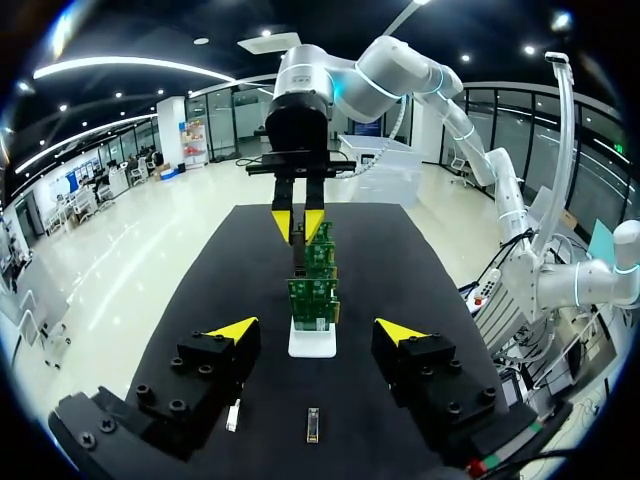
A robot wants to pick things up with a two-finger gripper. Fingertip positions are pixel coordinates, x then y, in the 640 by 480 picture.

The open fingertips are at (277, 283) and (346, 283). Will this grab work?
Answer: Yes

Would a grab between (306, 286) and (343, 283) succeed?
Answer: No

